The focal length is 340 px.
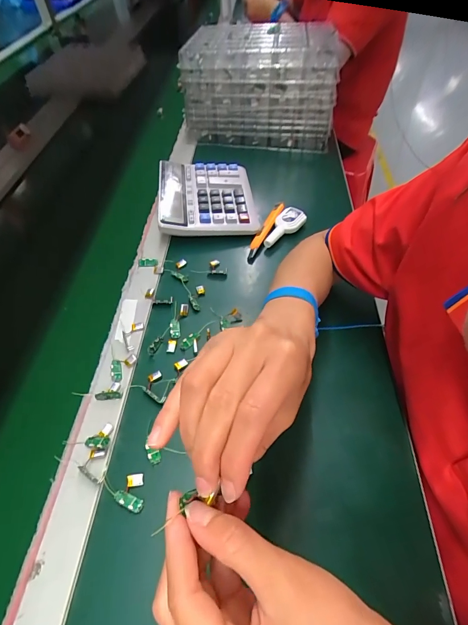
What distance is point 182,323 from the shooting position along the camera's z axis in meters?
0.442

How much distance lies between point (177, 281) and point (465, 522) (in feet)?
1.316

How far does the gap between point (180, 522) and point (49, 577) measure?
0.675 ft

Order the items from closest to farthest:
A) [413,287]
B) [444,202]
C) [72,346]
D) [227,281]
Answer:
[444,202] → [413,287] → [227,281] → [72,346]

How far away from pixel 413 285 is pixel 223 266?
0.265 metres

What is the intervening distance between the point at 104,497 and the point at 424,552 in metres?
0.288

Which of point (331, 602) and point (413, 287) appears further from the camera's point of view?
point (413, 287)

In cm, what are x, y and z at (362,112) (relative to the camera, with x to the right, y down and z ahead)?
(38.2, -59.3, 101.8)

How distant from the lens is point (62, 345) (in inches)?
58.74

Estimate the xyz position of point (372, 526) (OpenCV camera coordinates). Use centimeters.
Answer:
(12.4, 19.2, 30.9)

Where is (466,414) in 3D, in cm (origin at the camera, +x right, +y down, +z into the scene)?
(19.0, 8.4, 28.1)

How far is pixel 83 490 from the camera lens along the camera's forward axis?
0.320 metres

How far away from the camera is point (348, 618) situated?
152 millimetres

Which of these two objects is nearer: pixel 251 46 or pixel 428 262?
pixel 428 262

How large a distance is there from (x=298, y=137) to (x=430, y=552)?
0.671m

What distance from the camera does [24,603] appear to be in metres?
0.277

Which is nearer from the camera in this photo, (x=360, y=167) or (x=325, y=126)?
(x=325, y=126)

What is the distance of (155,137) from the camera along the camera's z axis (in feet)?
3.117

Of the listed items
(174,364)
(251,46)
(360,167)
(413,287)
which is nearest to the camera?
(413,287)

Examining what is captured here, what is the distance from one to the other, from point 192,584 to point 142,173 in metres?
1.079

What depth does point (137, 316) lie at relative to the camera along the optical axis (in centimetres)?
44.9

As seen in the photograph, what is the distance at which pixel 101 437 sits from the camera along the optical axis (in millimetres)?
352

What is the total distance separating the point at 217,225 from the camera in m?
0.525
